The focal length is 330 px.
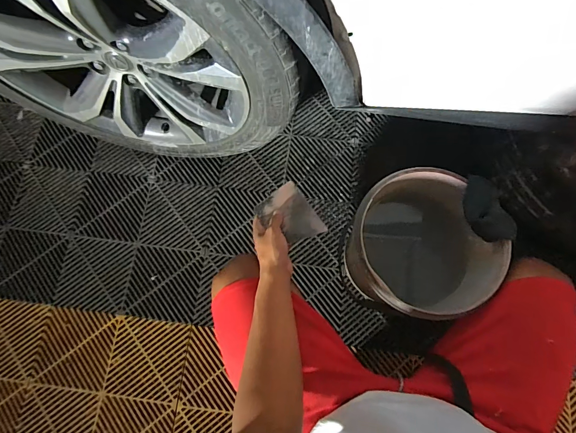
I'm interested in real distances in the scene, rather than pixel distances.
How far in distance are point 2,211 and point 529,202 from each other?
1.557 meters

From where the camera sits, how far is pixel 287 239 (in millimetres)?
627

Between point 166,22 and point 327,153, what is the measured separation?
62.3cm

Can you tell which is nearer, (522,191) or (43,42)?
(43,42)

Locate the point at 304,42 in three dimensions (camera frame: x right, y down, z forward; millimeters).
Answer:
(23, -234, 449)

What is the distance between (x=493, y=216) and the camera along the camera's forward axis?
25.96 inches

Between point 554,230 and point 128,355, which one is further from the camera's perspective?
point 128,355

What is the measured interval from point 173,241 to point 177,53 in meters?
0.554

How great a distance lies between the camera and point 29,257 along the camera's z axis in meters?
1.001

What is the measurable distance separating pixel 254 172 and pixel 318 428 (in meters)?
0.715

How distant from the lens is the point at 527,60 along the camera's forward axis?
1.772 ft

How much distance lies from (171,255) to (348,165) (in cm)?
59.6

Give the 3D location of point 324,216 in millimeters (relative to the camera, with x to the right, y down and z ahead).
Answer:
(109, -1, 994)

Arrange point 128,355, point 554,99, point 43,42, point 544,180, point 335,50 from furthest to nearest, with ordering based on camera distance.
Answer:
point 128,355 → point 544,180 → point 43,42 → point 554,99 → point 335,50

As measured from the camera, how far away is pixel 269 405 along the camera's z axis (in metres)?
0.441

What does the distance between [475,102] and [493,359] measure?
0.443 m

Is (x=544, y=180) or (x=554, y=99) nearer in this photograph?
(x=554, y=99)

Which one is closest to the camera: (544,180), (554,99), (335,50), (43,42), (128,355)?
(335,50)

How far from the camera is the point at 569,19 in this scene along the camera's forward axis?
19.31 inches

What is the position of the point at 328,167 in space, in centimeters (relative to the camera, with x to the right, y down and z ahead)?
(12.5, -15.3, 103.6)

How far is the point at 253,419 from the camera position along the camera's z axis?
435mm

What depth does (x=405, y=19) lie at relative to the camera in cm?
56.3

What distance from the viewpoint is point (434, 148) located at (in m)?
0.959
